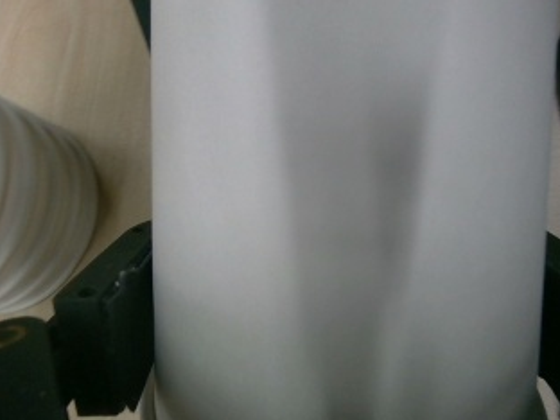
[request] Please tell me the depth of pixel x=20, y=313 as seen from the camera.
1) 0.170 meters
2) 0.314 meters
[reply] 1
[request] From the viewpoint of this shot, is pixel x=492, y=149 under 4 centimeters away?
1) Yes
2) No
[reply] 2
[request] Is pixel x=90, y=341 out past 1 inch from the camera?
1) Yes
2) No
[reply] 1
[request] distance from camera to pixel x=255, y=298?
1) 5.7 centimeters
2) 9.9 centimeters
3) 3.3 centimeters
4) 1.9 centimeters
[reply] 1
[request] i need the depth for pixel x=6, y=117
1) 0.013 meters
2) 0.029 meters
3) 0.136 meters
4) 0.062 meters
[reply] 3
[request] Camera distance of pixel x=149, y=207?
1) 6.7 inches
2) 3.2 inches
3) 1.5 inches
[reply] 1
